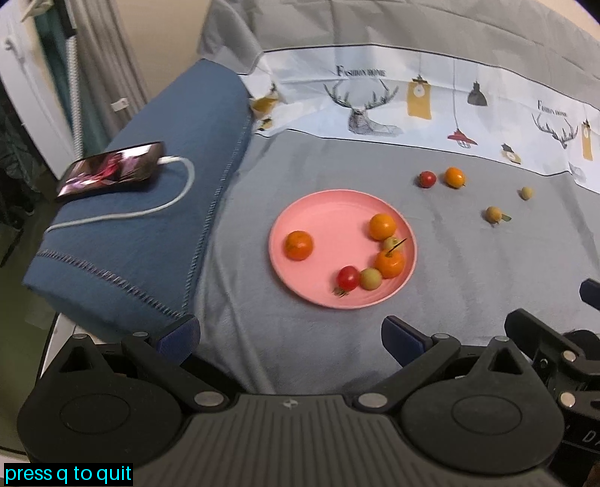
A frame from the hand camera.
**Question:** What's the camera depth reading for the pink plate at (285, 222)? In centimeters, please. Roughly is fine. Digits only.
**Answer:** 40

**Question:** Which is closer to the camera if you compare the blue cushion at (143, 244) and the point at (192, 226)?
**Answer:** blue cushion at (143, 244)

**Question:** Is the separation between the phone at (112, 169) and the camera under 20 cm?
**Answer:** no

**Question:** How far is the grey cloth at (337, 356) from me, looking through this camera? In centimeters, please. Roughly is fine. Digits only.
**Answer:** 31

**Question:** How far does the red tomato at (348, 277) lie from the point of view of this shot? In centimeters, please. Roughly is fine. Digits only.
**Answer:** 33

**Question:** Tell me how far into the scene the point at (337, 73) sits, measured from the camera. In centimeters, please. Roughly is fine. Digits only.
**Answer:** 59

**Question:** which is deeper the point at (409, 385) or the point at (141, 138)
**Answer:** point at (141, 138)

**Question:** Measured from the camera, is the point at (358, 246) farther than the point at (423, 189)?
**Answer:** no

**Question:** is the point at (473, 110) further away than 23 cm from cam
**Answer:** yes

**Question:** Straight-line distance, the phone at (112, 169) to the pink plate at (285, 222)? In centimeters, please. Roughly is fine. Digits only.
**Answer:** 25

